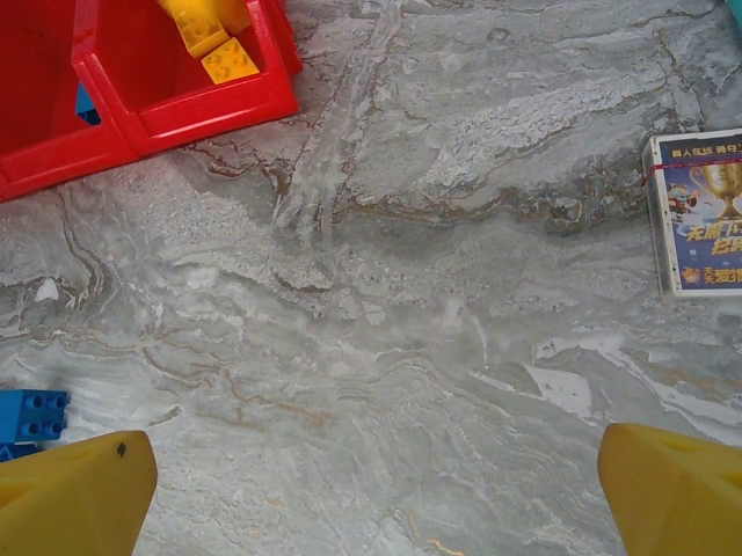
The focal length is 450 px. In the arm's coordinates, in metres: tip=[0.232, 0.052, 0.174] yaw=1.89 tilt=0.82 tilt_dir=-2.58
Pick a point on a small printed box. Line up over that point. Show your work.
Small printed box: at (691, 168)
Spot straight below the gripper: (453, 443)
Error right in the image ~ 0.134 m
Error up in the image ~ 0.132 m
Image right, in the arm's axes = (cos(yaw), sin(yaw)) = (cos(1.89), sin(1.89)) = (-0.314, 0.949)
Image up, in the arm's axes = (-sin(yaw), cos(yaw)) = (-0.949, -0.314)
Move = error right * image right + error up * image up = 0.134 * (-0.314, 0.949) + 0.132 * (-0.949, -0.314) = (-0.167, 0.086) m
New position = tip + move = (0.232, 0.052) + (-0.167, 0.086) = (0.065, 0.138) m
Distance to move = sqrt((-0.167)**2 + 0.086**2) = 0.188 m
Lined up to begin with (within 0.02 m)? 0.188 >= 0.02, so no
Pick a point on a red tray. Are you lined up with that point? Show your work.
Red tray: at (187, 109)
Spot straight below the gripper: (453, 443)
Error right in the image ~ -0.154 m
Error up in the image ~ 0.210 m
Image right, in the arm's axes = (cos(yaw), sin(yaw)) = (cos(1.89), sin(1.89)) = (-0.314, 0.949)
Image up, in the arm's axes = (-sin(yaw), cos(yaw)) = (-0.949, -0.314)
Move = error right * image right + error up * image up = -0.154 * (-0.314, 0.949) + 0.210 * (-0.949, -0.314) = (-0.151, -0.212) m
New position = tip + move = (0.232, 0.052) + (-0.151, -0.212) = (0.081, -0.160) m
Distance to move = sqrt((-0.151)**2 + (-0.212)**2) = 0.260 m
Lined up (within 0.02 m)? 0.260 >= 0.02, so no
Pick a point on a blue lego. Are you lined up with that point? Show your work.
Blue lego: at (31, 414)
Spot straight below the gripper: (453, 443)
Error right in the image ~ -0.260 m
Error up in the image ~ 0.021 m
Image right, in the arm's axes = (cos(yaw), sin(yaw)) = (cos(1.89), sin(1.89)) = (-0.314, 0.949)
Image up, in the arm's axes = (-sin(yaw), cos(yaw)) = (-0.949, -0.314)
Move = error right * image right + error up * image up = -0.260 * (-0.314, 0.949) + 0.021 * (-0.949, -0.314) = (0.062, -0.253) m
New position = tip + move = (0.232, 0.052) + (0.062, -0.253) = (0.294, -0.201) m
Distance to move = sqrt(0.062**2 + (-0.253)**2) = 0.260 m
Lined up (within 0.02 m)? 0.260 >= 0.02, so no
